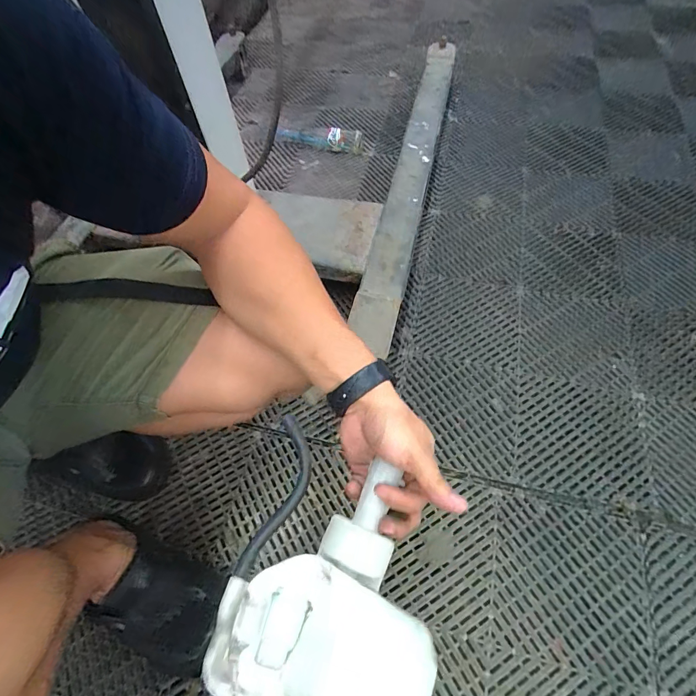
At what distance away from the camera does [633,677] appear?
0.492 meters

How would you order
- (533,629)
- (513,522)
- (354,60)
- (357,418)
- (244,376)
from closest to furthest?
(357,418) < (244,376) < (533,629) < (513,522) < (354,60)

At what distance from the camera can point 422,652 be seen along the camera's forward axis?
288 mm

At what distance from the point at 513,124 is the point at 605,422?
3.028ft

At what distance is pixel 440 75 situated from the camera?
1.107 meters

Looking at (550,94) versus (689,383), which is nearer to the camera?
(689,383)

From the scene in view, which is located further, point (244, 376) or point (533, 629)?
point (533, 629)

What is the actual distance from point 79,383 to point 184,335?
0.394ft

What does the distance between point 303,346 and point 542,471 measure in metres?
0.472

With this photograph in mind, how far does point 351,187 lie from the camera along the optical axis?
1.040 metres

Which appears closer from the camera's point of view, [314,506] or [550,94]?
[314,506]

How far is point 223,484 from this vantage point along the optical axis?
2.116 ft

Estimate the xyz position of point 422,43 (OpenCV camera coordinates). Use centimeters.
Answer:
(24.1, -99.1, 127.9)

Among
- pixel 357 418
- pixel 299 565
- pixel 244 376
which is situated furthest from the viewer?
pixel 244 376

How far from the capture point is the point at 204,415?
46.4cm

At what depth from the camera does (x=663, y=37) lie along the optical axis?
136.1 cm

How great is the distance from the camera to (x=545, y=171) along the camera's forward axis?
1025 millimetres

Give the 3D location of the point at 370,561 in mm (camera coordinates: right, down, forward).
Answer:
(18, 176, 324)

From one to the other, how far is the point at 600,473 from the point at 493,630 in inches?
11.29

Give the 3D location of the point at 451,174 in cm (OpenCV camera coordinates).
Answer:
(27.3, -45.8, 103.8)

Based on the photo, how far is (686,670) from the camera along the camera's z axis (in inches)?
19.46

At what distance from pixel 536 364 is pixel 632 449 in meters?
0.196

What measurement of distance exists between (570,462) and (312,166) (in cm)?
92.6
